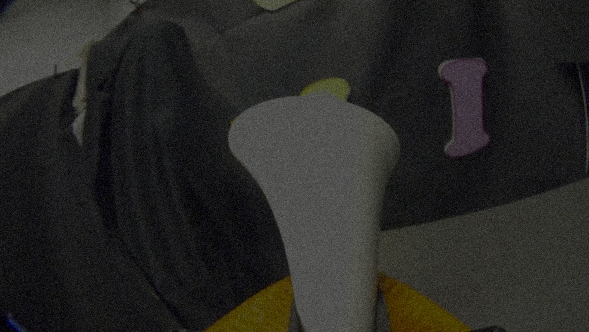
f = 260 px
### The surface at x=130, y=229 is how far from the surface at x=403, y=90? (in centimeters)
~66.8 cm

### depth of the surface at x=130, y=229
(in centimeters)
~31.0 cm

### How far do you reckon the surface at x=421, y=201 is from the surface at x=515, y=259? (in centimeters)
~47.6 cm

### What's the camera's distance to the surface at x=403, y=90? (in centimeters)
~59.2 cm

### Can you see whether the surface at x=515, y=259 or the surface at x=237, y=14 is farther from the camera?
the surface at x=237, y=14

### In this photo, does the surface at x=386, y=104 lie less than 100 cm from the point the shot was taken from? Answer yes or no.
yes

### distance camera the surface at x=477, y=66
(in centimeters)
~50.1 cm

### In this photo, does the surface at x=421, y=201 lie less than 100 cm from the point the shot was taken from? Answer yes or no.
yes

